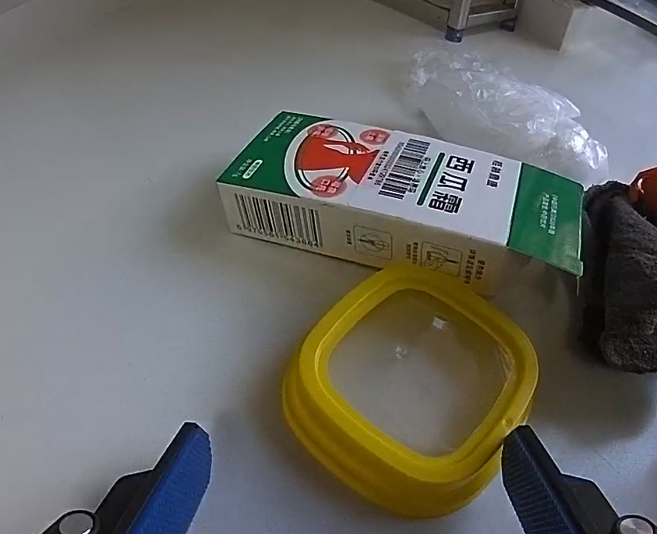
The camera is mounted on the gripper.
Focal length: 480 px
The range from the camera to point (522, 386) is 123 millimetres.
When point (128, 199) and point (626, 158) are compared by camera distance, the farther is point (626, 158).
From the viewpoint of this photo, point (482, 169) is 158 millimetres away.
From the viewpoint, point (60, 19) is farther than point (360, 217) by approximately 160 millimetres.
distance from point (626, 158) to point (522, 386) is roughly 187 millimetres
